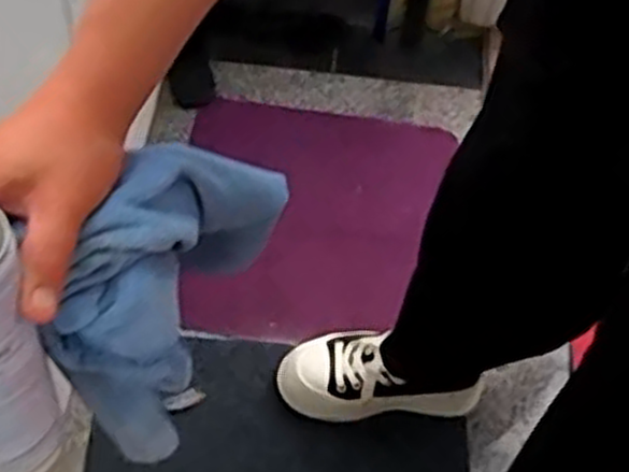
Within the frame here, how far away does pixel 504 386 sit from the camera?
43.91 inches

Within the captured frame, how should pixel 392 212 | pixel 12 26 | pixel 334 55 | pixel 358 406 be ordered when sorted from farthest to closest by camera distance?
pixel 334 55
pixel 392 212
pixel 358 406
pixel 12 26

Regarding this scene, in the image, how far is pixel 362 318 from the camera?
48.03 inches

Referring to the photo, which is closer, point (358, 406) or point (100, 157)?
point (100, 157)

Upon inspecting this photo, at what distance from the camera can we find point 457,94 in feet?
4.449

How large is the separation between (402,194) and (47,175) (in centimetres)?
93.1

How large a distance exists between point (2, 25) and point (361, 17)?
75.4 centimetres

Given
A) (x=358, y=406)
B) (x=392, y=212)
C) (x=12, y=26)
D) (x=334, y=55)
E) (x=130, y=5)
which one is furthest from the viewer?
(x=334, y=55)

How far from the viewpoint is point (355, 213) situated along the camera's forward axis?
1.284m

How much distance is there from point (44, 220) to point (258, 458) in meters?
0.740

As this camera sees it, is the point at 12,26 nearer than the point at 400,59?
Yes

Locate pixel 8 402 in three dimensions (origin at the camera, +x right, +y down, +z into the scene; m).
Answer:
(-0.149, 0.081, 0.406)

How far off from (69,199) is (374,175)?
940 mm

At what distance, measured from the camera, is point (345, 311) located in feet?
4.006

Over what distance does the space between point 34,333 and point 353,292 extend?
85.3 cm

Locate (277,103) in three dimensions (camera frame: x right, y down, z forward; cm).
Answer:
(-5.8, -20.8, 134.7)

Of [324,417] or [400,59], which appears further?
[400,59]

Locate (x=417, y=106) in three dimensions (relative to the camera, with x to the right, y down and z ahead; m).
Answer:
(0.160, -0.201, 1.348)

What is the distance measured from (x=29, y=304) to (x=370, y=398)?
713 millimetres

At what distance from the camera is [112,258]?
0.408m

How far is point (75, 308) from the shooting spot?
1.347 feet

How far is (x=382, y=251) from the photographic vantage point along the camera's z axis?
4.111 feet

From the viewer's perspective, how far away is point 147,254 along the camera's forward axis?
16.60 inches
